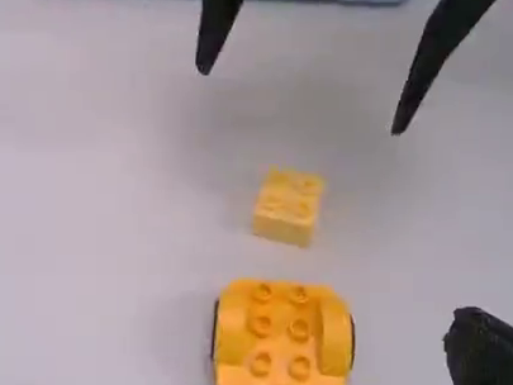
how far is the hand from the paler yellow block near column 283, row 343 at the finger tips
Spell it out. One hundred twenty-five millimetres
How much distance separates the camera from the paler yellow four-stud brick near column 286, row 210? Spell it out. Two hundred sixty millimetres
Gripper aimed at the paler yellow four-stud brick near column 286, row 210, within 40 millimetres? No
